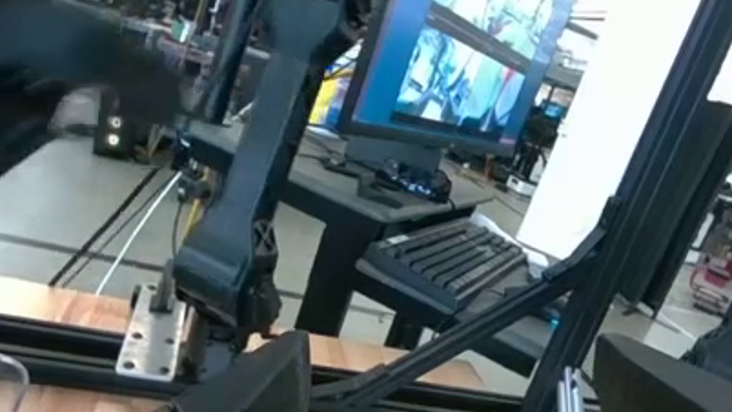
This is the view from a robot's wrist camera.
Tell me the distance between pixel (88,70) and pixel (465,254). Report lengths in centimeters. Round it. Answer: 80
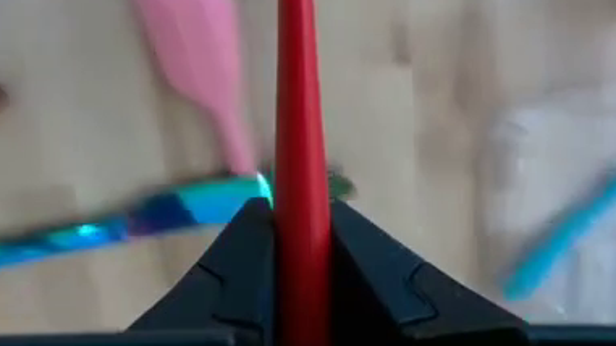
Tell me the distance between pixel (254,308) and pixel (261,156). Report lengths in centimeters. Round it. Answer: 19
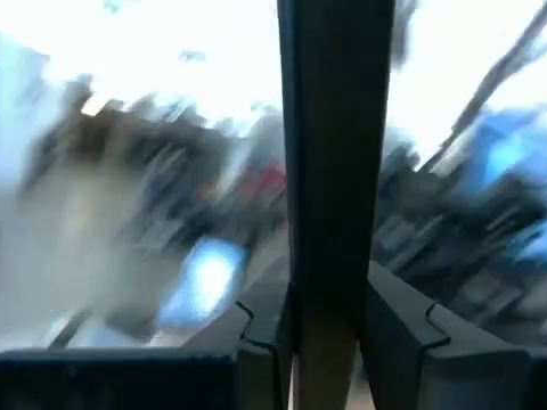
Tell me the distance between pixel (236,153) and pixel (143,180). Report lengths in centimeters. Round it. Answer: 105
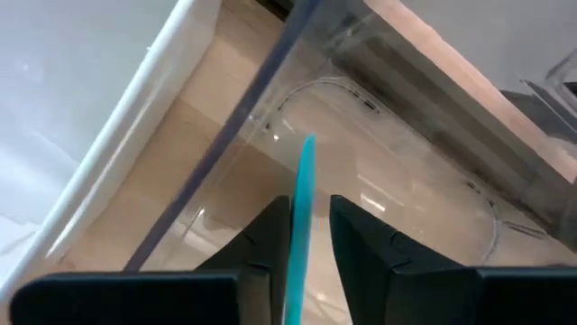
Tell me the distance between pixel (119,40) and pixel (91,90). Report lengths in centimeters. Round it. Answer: 2
